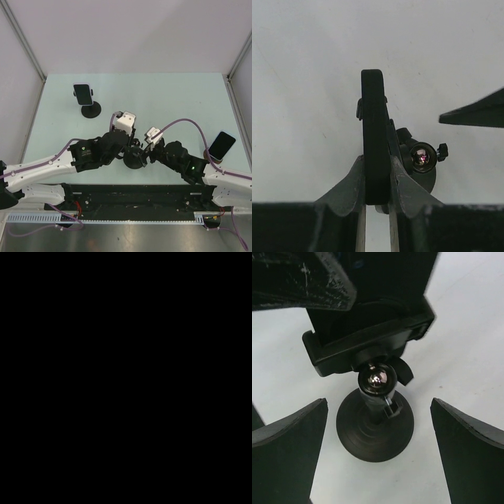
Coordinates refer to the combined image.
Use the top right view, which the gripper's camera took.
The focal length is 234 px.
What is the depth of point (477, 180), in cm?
36.7
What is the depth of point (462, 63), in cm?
42.1
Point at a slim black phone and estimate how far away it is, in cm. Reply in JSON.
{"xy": [373, 114], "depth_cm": 12.4}
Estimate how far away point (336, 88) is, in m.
0.415
